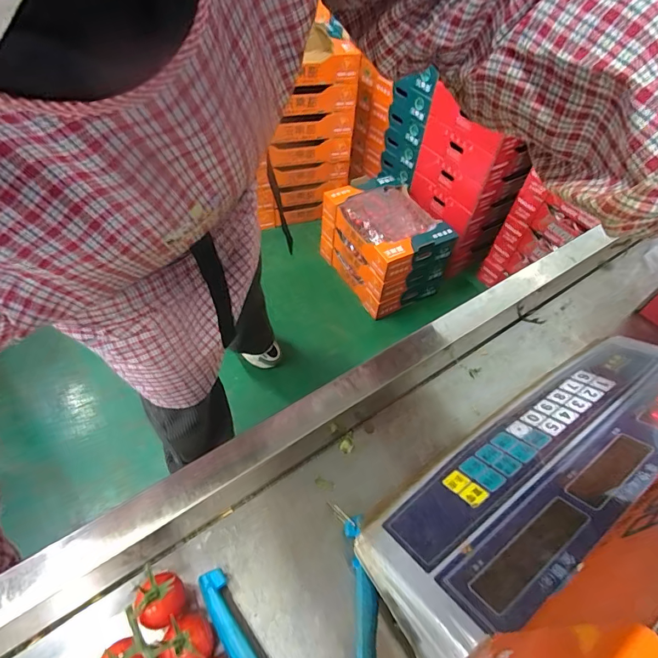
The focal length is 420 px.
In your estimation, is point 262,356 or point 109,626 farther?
point 262,356

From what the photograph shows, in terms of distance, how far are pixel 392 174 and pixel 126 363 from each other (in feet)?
4.052

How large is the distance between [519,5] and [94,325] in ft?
1.730

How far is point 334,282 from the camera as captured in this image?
1.527 metres

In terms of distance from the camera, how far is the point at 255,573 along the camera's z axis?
270 mm

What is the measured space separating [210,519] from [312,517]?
0.070 metres

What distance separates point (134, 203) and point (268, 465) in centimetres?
20.0

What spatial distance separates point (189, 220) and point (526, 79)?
20.6 centimetres

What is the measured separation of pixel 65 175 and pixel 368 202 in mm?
1241

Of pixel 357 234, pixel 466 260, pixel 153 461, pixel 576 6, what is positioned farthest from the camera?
pixel 466 260

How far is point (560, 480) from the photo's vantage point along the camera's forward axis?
25.2 centimetres

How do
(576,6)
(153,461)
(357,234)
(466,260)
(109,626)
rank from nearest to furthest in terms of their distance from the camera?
(576,6) → (109,626) → (153,461) → (357,234) → (466,260)

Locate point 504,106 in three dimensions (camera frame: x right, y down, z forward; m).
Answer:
(0.102, -0.130, 0.243)

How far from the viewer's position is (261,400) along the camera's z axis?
1179 millimetres

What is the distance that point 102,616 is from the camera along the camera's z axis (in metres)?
0.248

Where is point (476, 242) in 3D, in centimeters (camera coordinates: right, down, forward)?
(50.4, -29.8, 142.3)

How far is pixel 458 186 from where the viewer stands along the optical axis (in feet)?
4.302

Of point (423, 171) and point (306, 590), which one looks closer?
point (306, 590)

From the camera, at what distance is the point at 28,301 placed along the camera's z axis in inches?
8.44

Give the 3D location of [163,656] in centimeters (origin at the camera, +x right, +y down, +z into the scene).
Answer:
(-8.9, 17.5, 22.2)

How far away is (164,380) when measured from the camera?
2.079ft

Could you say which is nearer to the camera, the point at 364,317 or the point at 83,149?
the point at 83,149

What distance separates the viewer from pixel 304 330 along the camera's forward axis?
53.32 inches
